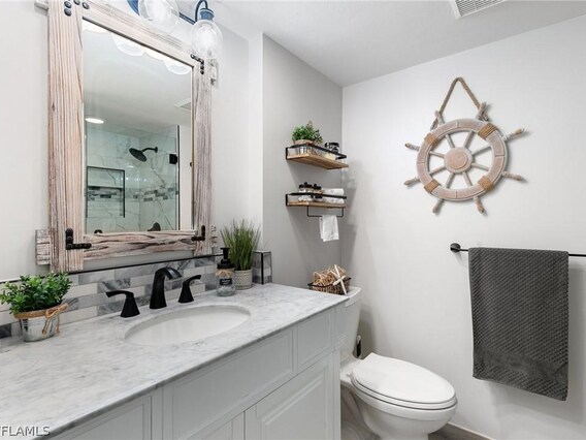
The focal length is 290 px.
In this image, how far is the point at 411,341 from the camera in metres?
1.91

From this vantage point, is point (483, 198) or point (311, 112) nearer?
point (483, 198)

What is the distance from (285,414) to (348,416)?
3.07 feet

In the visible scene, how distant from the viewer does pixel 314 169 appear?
2.00 m

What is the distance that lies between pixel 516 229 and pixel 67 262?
2083 mm

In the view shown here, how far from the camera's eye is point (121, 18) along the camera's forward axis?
1168 mm

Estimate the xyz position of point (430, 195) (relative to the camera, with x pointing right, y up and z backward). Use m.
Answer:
(0.89, 0.16, -1.84)

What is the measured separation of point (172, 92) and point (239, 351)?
3.81 feet

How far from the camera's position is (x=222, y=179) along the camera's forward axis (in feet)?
5.12

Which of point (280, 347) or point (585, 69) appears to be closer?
point (280, 347)

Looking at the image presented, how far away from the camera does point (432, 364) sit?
1.83 meters

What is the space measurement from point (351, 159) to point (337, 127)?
0.27 meters

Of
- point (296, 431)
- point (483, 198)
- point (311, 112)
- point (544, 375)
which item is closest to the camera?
point (296, 431)

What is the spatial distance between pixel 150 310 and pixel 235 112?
1.08 metres

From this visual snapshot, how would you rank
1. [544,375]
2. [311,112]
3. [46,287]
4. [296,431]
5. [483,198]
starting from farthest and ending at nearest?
[311,112], [483,198], [544,375], [296,431], [46,287]

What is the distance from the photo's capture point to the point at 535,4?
1334mm

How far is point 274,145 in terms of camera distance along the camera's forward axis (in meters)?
1.70

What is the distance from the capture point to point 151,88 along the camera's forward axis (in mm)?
1290

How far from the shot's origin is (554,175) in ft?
4.81

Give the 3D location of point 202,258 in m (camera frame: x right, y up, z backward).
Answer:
(-0.44, -0.19, -1.44)

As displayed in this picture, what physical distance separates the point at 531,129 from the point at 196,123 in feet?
5.77

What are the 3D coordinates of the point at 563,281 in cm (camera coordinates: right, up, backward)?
(131, -30, -135)
